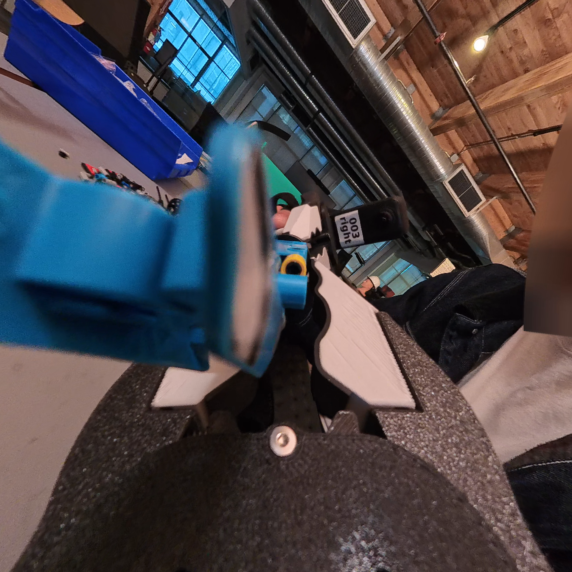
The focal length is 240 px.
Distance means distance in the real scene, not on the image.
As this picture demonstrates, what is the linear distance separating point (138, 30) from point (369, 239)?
131.9 cm

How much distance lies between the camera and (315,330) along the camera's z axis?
40.2 cm

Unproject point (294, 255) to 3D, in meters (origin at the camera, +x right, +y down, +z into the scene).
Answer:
(0.005, -0.017, 0.130)

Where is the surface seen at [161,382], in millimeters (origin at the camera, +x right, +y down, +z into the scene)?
(-35, 27, 68)

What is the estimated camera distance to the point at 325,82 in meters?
4.317

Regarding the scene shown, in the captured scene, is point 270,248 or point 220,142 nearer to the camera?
point 220,142

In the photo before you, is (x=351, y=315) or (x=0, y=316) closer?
(x=0, y=316)

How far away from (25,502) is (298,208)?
21.5 cm

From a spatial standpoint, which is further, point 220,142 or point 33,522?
point 33,522

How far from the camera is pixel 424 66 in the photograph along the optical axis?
3214mm

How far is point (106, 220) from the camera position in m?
0.034

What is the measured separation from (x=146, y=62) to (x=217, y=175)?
522.2cm

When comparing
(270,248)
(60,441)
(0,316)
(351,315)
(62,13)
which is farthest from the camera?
(62,13)

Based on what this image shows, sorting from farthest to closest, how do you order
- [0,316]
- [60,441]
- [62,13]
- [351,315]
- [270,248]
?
[62,13] → [60,441] → [351,315] → [270,248] → [0,316]

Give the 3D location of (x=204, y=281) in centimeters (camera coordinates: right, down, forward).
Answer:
(-1.2, -0.1, 3.4)

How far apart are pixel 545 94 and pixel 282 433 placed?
3.601 meters

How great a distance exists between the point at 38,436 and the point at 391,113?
4.163m

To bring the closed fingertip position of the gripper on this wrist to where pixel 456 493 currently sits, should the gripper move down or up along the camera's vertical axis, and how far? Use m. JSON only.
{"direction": "down", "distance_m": 0.053}

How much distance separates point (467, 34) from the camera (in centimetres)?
256.9

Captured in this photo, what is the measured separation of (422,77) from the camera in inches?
133.50

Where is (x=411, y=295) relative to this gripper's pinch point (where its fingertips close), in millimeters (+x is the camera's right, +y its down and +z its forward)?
(228, 31, 284)

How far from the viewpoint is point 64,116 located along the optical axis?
0.400 m

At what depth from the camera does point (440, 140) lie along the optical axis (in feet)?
12.358

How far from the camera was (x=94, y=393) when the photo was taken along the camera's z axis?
0.484 feet

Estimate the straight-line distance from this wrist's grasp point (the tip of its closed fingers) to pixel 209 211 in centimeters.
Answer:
11.9

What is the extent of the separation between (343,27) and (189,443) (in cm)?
398.1

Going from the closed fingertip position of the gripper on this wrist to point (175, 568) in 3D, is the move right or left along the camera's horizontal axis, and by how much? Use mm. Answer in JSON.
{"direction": "left", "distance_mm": 17}
